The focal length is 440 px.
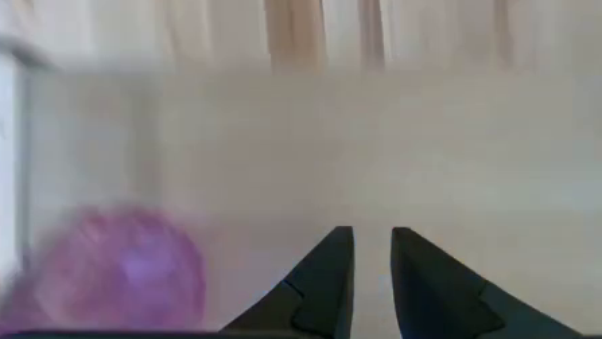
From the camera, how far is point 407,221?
0.19 m

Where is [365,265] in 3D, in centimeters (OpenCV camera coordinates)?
(2.8, 4.2, 18.8)

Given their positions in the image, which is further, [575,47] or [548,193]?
[575,47]

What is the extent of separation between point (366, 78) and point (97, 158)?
0.399ft

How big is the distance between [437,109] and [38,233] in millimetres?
181

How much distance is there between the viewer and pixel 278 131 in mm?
191

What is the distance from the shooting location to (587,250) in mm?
182

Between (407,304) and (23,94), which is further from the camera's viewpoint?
(23,94)

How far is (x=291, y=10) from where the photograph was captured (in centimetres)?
33.8

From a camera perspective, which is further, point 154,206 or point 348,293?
point 154,206

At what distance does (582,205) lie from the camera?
0.18 metres

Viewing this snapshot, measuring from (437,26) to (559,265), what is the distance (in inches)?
8.39

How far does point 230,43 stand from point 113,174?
178mm

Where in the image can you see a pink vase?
[107,267]

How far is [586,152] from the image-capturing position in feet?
0.60

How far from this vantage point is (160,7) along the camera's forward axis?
34.5 cm

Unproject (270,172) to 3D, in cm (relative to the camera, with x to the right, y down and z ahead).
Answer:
(-1.3, 0.1, 19.1)

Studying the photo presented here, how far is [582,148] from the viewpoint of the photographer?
182mm
